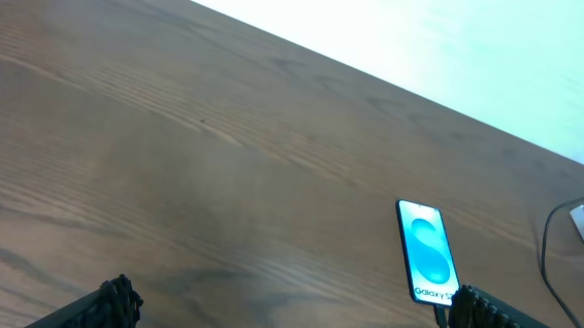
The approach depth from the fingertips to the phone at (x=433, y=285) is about 27 centimetres.
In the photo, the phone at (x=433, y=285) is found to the right of the gripper.
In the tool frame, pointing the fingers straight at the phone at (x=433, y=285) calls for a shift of 18 centimetres to the right and 24 centimetres down.
